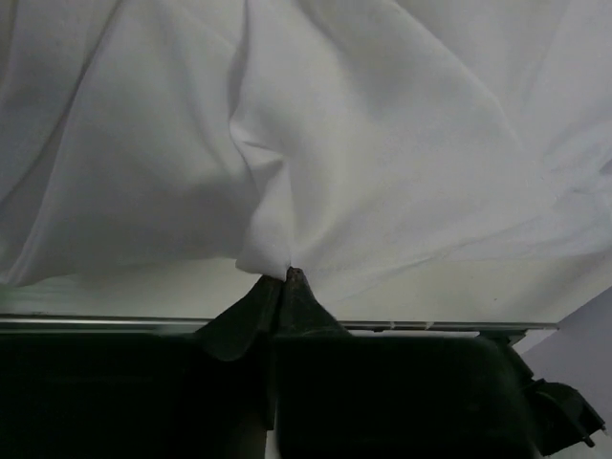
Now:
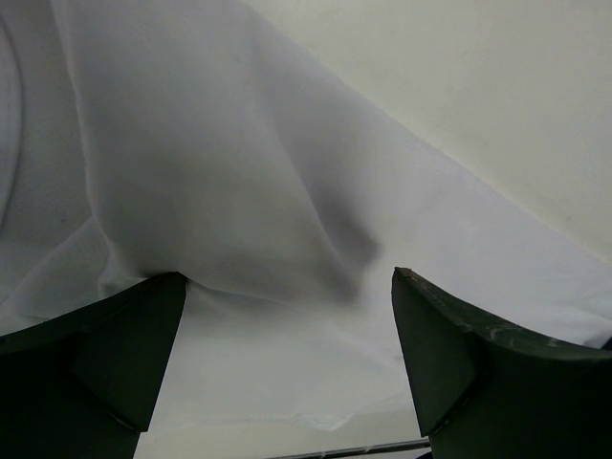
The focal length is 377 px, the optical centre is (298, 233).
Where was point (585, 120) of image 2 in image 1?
out of view
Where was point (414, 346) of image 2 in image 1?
on the gripper
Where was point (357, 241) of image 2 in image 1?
out of view
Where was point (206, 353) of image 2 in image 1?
[378, 66]
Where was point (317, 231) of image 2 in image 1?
out of view
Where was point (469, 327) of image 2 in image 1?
on the gripper
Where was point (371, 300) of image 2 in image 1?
[568, 19]
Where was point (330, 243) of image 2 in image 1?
out of view
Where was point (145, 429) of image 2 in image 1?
on the gripper
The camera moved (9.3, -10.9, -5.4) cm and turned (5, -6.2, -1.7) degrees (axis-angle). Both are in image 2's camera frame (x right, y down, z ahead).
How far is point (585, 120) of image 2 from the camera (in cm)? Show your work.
In image 1: out of view, so can't triangulate
Estimated depth ≈ 15.7 cm
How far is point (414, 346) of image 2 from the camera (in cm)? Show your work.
In image 1: it moves with the camera, so can't triangulate
Estimated depth ≈ 11.9 cm
